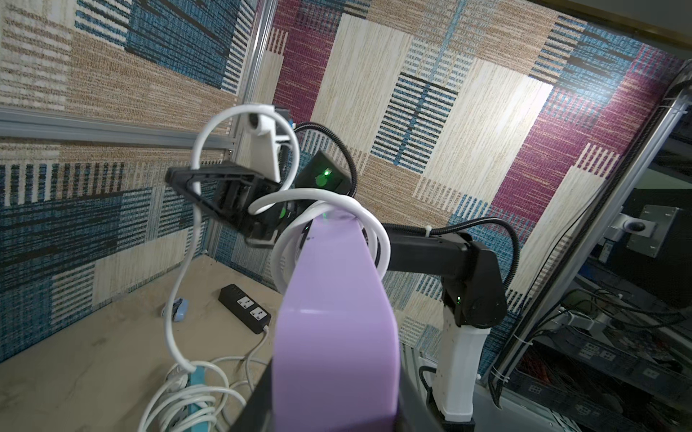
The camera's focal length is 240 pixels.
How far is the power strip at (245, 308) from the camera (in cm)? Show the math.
Real size ≈ 15.8 cm
Opposite edges: (222, 288), (265, 325)
Apparent size = sqrt((265 - 222)^2 + (325 - 288)^2) = 57 px
Depth = focal length * real size / apparent size = 240 * 15.8 / 57 = 66.5 cm
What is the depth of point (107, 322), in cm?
50.0
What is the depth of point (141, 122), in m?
0.485
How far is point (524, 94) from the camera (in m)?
0.607
